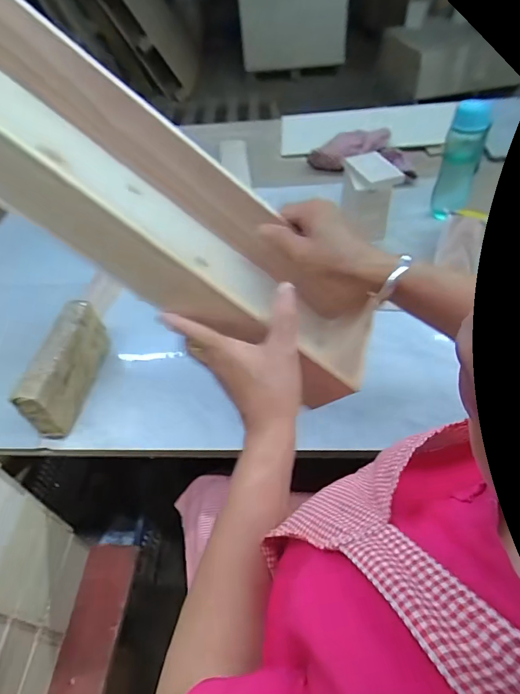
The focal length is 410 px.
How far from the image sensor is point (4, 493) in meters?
0.552

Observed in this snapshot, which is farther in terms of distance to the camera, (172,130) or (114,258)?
(172,130)

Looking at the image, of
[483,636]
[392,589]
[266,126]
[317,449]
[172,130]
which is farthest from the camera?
[266,126]

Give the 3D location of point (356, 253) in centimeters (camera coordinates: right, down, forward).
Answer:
(9.5, -9.2, 40.5)

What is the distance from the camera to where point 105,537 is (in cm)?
116.5

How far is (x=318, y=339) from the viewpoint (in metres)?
0.509

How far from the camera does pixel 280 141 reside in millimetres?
1457

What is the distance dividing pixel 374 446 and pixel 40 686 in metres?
0.607

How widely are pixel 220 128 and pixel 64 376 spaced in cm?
114.2

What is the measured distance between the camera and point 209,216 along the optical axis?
17.75 inches

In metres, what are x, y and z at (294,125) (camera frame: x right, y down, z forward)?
(0.122, -0.782, 1.445)

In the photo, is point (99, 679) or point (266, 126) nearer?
point (99, 679)

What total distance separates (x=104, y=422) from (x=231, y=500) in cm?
41.2

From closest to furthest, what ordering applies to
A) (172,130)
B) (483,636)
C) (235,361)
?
(483,636) → (235,361) → (172,130)

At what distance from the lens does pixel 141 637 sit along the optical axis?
1.008 metres

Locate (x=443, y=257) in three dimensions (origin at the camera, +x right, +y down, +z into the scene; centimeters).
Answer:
(35.7, -17.4, 79.7)

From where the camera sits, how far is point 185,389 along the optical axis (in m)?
0.717

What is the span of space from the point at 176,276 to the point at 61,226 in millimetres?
103

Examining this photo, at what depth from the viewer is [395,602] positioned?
0.165 meters

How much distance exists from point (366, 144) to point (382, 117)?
358 mm

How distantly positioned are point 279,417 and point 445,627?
0.189m

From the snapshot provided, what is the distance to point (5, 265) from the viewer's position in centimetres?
87.7

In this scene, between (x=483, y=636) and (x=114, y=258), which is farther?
(x=114, y=258)
